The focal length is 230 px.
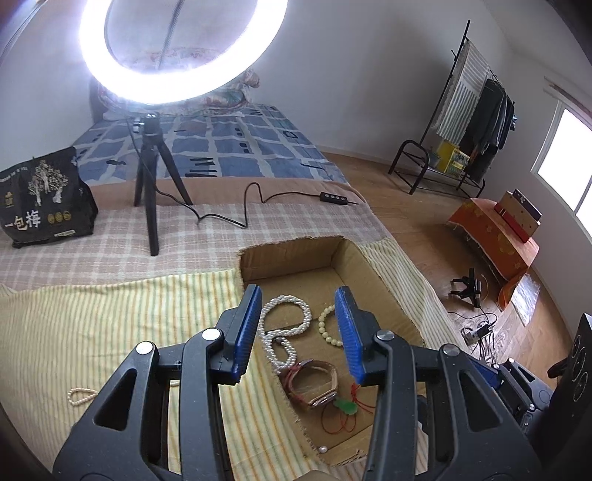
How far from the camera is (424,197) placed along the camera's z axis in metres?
1.708

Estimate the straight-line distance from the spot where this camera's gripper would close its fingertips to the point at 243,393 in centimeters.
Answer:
15.7

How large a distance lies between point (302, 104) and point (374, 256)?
1.391m

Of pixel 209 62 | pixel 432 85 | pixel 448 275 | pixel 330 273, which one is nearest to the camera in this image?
pixel 209 62

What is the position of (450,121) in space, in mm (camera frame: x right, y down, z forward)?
(1253, -915, 1386)

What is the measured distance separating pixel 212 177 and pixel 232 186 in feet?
0.266

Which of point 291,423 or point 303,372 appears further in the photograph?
point 303,372

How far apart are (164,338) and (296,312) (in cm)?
16.8

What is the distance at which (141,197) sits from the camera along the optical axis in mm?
365

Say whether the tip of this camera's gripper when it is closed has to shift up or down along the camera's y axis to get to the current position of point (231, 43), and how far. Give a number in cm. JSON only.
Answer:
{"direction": "up", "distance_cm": 25.2}

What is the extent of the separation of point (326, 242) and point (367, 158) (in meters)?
1.862

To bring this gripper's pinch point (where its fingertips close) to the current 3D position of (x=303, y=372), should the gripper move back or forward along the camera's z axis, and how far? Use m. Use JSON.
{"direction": "forward", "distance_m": 0.092}

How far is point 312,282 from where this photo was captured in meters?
0.324

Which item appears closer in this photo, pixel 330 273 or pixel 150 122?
pixel 150 122

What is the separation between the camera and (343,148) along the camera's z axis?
1792 mm

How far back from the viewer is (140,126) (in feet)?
0.754

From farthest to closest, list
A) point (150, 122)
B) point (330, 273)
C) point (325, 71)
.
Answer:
point (325, 71) → point (330, 273) → point (150, 122)

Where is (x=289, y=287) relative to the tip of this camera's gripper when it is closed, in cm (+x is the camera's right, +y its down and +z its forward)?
(-1.0, 3.9, 17.8)

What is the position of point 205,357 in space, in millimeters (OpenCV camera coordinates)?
(-30, 41, 63)

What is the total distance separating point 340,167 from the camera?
63.53 inches

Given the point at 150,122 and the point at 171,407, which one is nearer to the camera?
the point at 171,407

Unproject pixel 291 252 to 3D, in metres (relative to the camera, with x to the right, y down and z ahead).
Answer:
(-0.007, 0.026, 0.304)

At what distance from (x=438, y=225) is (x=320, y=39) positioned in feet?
4.989

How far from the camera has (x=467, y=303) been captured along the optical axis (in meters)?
0.877

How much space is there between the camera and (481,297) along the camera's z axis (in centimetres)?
94.2

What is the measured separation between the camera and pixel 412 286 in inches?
14.75

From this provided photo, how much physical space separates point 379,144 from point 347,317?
2.085m
